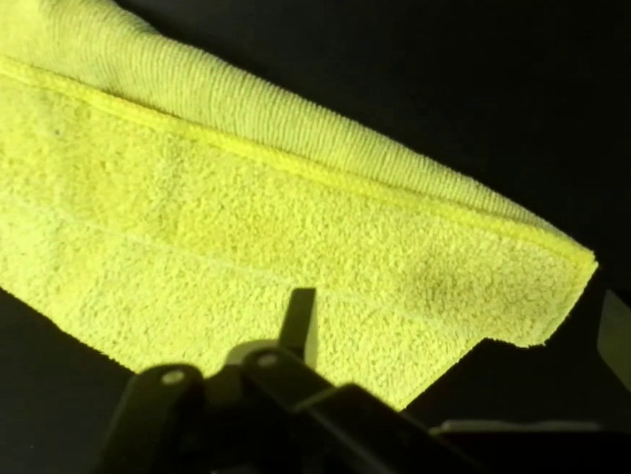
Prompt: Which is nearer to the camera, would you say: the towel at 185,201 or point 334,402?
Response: Point 334,402.

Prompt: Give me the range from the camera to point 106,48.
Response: Roughly 19.0 centimeters.

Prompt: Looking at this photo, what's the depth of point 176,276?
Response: Roughly 25.2 centimeters.

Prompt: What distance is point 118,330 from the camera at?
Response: Roughly 27.6 centimeters.

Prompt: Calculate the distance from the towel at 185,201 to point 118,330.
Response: Roughly 9.8 centimeters.

